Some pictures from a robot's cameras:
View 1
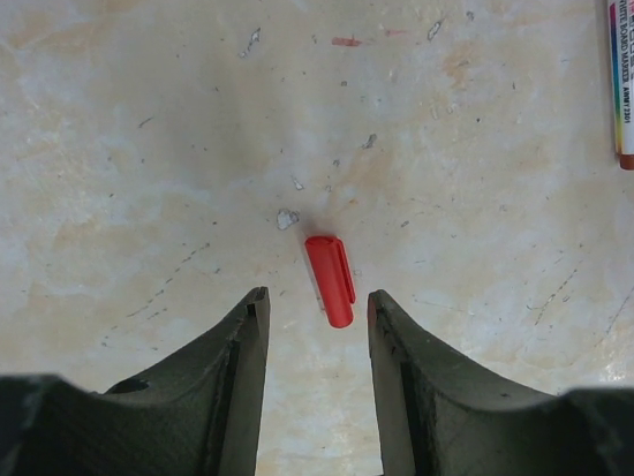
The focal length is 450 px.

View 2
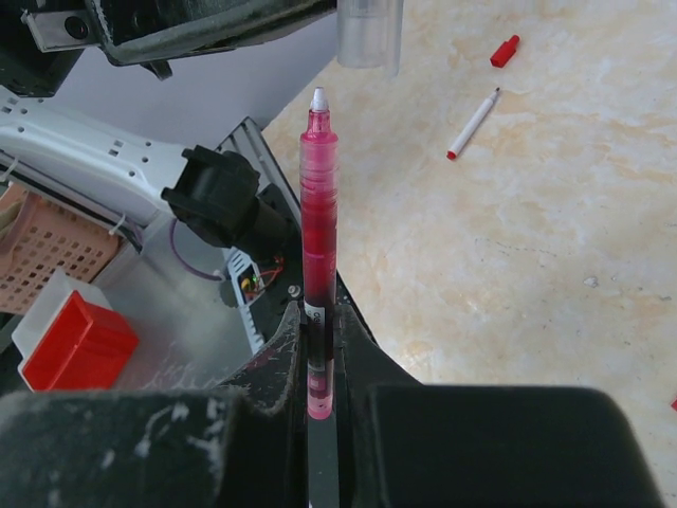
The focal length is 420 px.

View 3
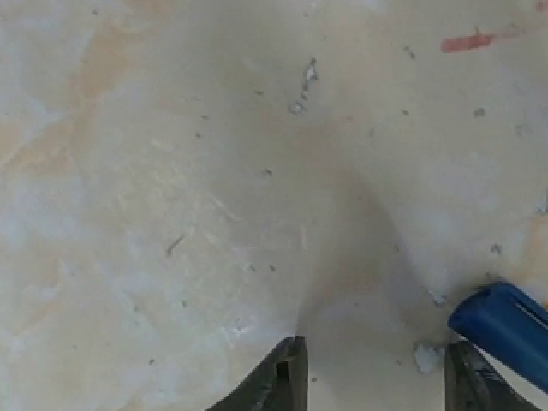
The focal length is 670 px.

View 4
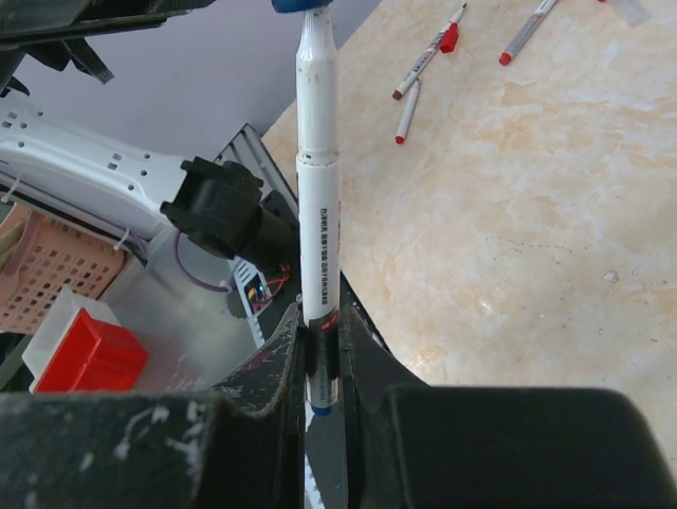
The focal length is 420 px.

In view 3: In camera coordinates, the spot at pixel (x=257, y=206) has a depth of 14 cm.
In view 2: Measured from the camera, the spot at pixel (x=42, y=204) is 67 cm away.
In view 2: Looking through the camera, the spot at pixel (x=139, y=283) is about 69 cm away.
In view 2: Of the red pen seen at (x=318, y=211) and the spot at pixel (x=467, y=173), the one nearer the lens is the red pen seen at (x=318, y=211).
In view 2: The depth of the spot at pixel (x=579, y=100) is 36 cm.
